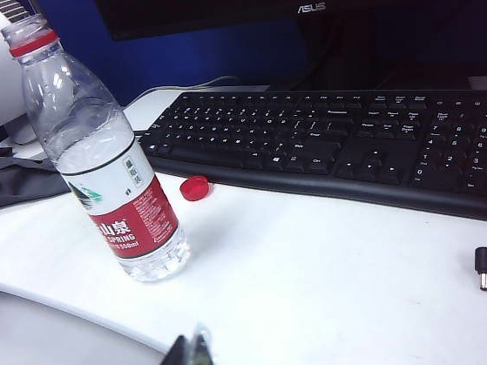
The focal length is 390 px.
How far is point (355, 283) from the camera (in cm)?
30.0
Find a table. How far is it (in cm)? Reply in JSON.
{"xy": [334, 264], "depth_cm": 31.9}
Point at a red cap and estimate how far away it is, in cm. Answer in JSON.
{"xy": [194, 188], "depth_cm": 44.6}
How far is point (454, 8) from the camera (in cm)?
45.5
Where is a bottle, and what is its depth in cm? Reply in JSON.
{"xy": [109, 161], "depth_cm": 28.3}
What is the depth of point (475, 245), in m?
0.295
